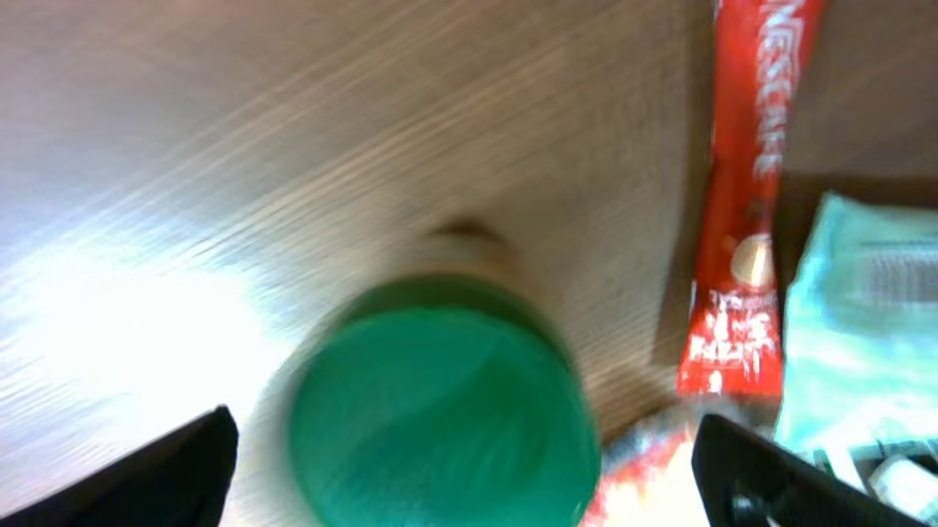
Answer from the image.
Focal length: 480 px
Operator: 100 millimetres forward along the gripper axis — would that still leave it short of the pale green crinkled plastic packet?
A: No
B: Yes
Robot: A
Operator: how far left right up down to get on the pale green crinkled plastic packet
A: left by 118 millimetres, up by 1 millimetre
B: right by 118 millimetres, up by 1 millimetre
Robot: B
